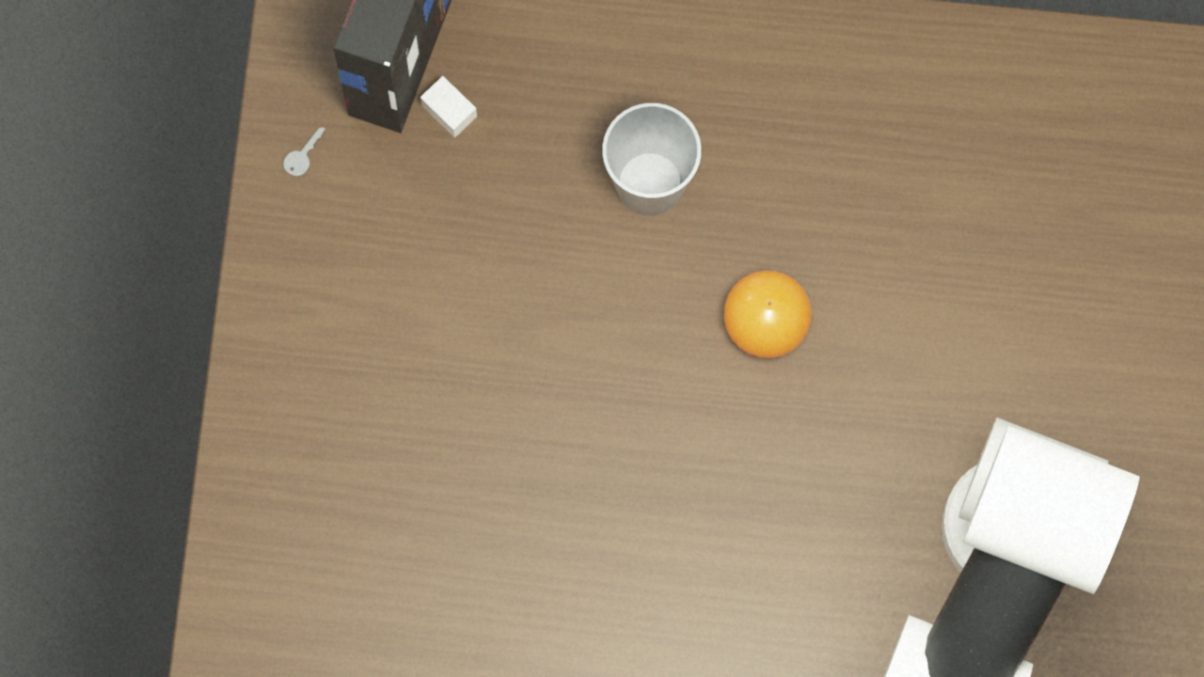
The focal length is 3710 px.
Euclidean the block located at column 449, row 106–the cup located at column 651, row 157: 0.20 m
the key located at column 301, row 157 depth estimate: 3.56 m
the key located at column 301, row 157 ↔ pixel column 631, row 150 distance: 0.32 m
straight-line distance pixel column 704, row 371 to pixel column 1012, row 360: 0.29 m
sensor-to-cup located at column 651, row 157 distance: 3.56 m
